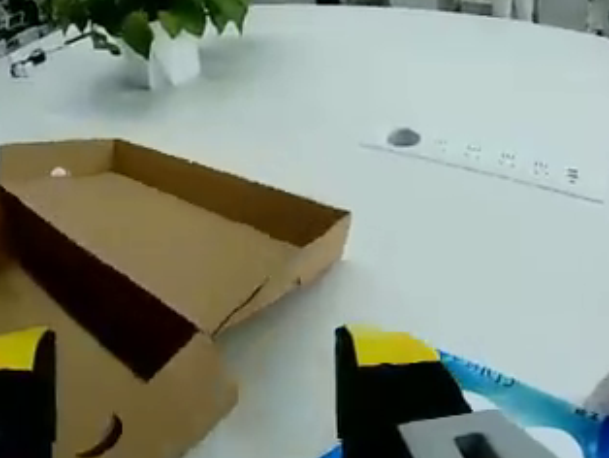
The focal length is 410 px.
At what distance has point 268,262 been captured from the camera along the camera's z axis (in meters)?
0.316

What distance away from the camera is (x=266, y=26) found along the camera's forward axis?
0.886 meters

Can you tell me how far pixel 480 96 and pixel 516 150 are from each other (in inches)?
5.37

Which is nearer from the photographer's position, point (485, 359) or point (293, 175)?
point (485, 359)

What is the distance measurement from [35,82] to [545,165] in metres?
1.112

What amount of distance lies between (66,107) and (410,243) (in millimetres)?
674

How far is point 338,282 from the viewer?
12.86 inches

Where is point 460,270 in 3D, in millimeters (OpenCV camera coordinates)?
(130, 38, 320)

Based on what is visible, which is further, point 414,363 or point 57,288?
point 57,288

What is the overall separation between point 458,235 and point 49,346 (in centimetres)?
32.7

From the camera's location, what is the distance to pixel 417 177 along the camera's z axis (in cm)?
41.2

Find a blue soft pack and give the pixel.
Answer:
(540, 424)

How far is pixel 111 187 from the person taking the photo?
1.322 feet

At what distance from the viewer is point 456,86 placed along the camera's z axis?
1.804ft

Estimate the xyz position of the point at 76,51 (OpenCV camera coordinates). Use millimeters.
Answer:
(-679, -534, 1014)

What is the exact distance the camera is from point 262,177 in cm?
43.8

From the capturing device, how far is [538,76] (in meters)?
0.548

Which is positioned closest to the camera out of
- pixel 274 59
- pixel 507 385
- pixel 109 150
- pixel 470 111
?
pixel 507 385
